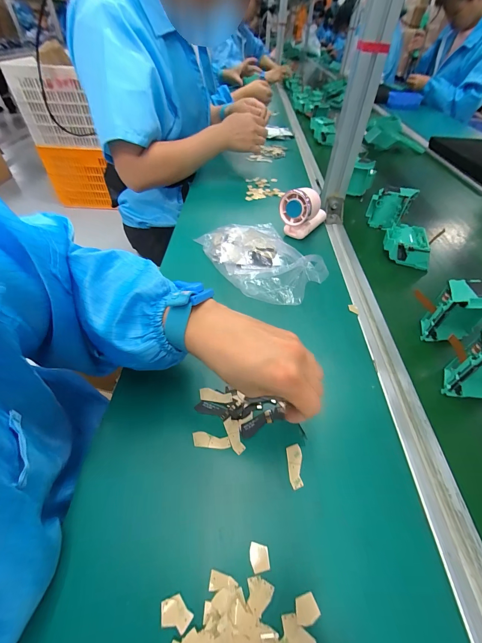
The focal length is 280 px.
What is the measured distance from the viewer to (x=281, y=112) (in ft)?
3.898

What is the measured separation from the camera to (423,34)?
1455 mm

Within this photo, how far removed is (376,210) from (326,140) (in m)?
0.525

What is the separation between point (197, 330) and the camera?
0.732 ft

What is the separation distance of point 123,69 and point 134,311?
0.530 metres

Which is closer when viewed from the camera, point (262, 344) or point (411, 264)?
point (262, 344)

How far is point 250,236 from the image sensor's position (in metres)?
0.472

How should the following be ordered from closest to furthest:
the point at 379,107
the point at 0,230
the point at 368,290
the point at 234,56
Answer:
1. the point at 0,230
2. the point at 368,290
3. the point at 379,107
4. the point at 234,56

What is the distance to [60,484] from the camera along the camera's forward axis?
0.832 ft

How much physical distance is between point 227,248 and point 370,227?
331 millimetres

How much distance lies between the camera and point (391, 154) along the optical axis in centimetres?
94.8

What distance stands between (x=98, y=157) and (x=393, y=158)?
5.364 feet

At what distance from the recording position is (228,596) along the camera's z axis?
0.653 feet

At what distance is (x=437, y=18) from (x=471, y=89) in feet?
1.325

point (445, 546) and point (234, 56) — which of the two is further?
point (234, 56)

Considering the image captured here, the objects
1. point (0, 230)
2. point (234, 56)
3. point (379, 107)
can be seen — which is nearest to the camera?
point (0, 230)

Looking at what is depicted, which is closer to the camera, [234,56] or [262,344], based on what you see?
[262,344]

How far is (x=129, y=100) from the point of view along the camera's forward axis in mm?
531

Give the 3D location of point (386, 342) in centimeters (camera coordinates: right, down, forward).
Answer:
(18.9, 2.7, 36.4)

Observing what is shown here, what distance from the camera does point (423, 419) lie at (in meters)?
0.293

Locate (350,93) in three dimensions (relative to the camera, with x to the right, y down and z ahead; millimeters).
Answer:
(185, -387, 475)

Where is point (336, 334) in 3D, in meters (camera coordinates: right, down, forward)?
(0.127, 0.017, 0.375)
